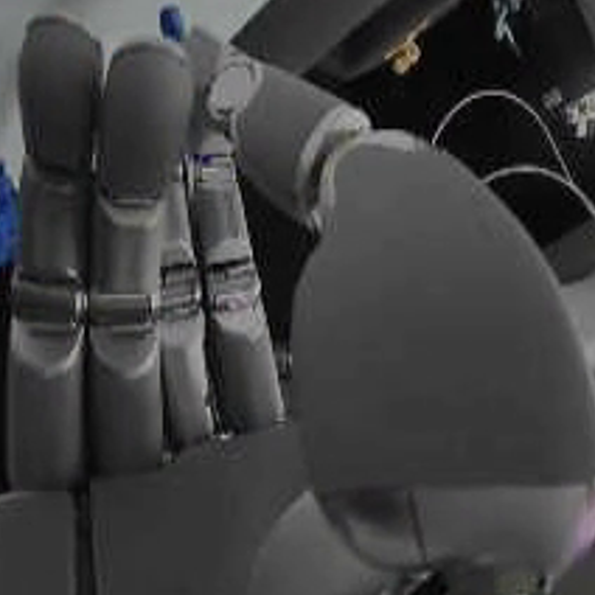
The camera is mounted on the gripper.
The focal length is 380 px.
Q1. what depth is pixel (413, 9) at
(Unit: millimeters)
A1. 1156

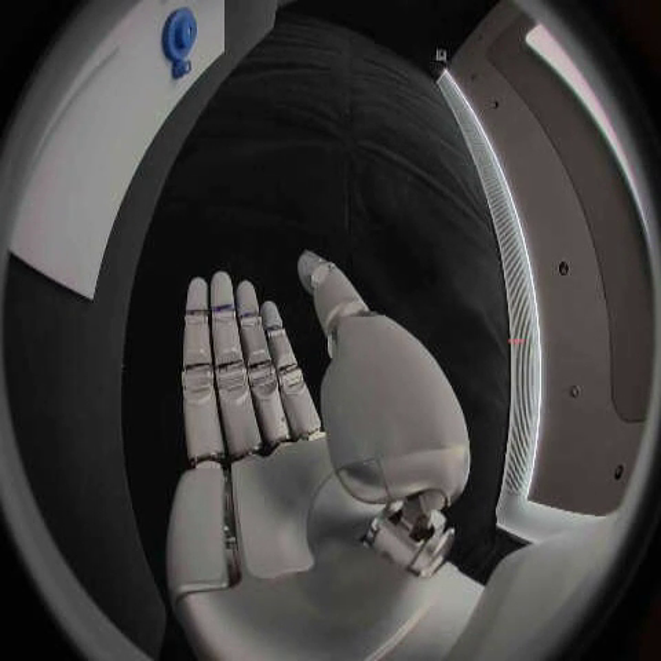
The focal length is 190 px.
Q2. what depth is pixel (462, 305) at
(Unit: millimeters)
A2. 812

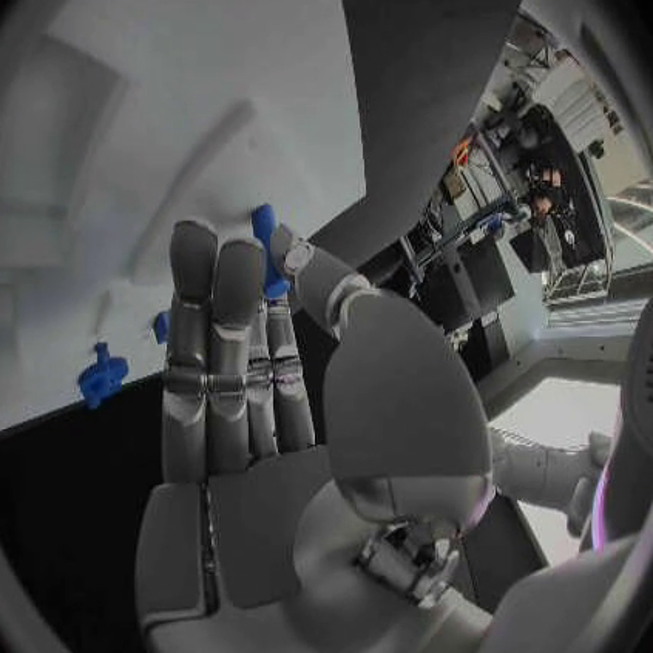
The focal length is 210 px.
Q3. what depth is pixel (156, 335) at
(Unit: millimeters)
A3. 144

